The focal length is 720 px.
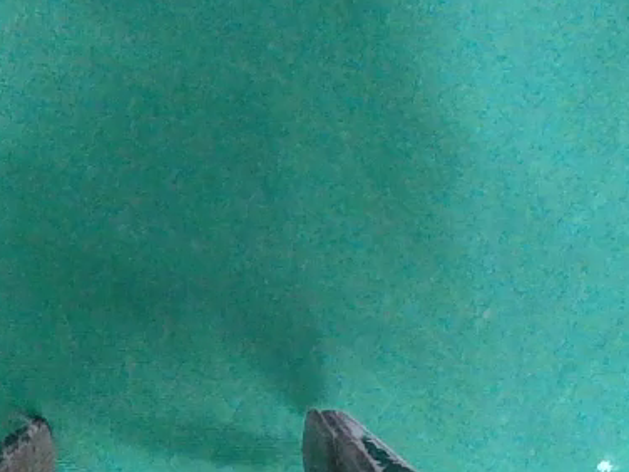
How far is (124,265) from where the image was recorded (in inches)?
5.21

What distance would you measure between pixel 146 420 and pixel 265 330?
0.103 feet

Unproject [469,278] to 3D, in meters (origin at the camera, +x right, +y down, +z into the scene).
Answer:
(0.032, 0.009, 0.155)

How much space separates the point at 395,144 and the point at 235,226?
3.4 centimetres

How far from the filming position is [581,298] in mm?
165

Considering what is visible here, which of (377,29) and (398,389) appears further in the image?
(398,389)

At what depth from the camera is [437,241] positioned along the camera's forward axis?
5.89 inches

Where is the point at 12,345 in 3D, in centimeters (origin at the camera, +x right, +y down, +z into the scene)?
(-5.8, 2.1, 13.1)

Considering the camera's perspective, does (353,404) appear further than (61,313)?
Yes

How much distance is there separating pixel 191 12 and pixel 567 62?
0.07 meters

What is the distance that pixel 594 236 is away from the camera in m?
0.16

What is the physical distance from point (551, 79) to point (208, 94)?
6.5 cm

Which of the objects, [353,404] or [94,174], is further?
[353,404]

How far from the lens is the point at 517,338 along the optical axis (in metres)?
0.16

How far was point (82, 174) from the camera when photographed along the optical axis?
4.92 inches

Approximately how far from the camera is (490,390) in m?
0.17

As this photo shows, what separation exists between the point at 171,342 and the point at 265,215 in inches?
1.24

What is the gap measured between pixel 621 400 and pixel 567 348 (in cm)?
2.4

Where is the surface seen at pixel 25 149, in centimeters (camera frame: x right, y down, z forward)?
(-5.0, -1.5, 12.1)

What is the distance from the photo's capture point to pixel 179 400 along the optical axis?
0.475 feet

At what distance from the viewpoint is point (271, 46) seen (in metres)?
0.13
